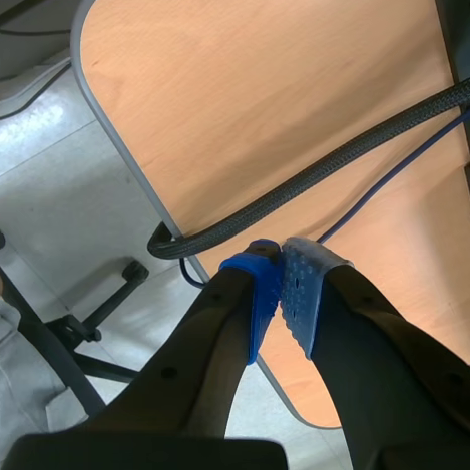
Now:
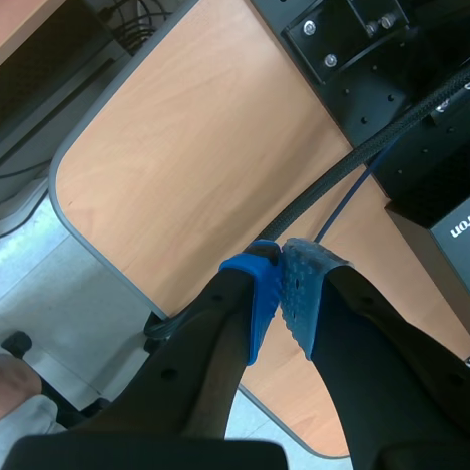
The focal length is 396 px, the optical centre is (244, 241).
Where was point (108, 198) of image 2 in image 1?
[145, 69]
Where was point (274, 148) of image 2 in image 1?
[363, 58]
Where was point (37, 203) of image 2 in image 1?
[38, 93]
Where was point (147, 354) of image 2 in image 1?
[124, 281]
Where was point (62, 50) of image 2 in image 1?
out of view
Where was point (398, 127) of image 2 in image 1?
out of view
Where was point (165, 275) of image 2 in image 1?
[192, 184]
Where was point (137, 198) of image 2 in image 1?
[181, 79]
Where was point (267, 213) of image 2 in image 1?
[330, 139]
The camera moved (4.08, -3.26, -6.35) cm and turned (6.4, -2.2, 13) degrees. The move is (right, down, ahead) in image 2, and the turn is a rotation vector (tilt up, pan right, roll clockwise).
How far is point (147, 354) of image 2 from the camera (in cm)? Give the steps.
Match in image 1: (124, 281)
Lens distortion: small
With the camera's turn undone = (124, 281) rotated by (-6.4, 2.2, -13) degrees = (155, 350)
Shift in x = 155 − 147 = 8 px, too small to triangulate
Depth by eye ≈ 121.1 cm
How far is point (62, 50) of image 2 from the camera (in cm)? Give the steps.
Match in image 1: out of view, so can't triangulate
Depth by eye ≈ 45.3 cm
